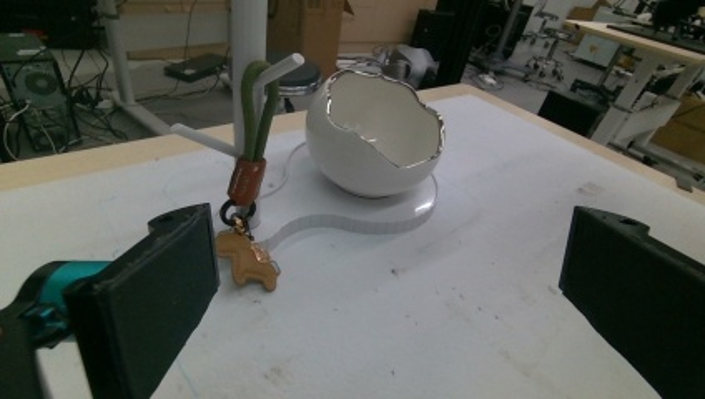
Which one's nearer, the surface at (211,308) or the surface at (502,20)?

The surface at (211,308)

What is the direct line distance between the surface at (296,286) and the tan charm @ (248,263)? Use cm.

4.1 cm

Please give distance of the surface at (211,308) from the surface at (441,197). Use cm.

27.2 cm

